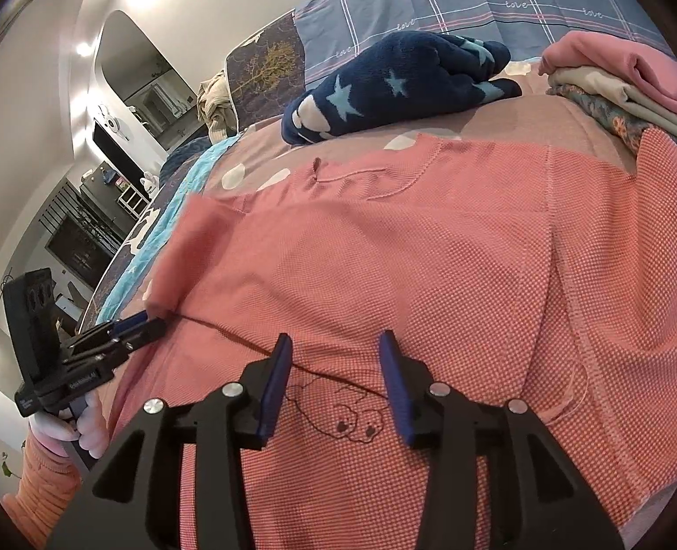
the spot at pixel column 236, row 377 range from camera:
0.14 metres.
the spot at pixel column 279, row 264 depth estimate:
0.19 metres.
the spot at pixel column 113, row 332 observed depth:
0.19 metres.
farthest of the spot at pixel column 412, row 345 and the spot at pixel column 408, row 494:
The spot at pixel column 412, row 345.
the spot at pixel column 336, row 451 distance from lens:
0.09 metres.
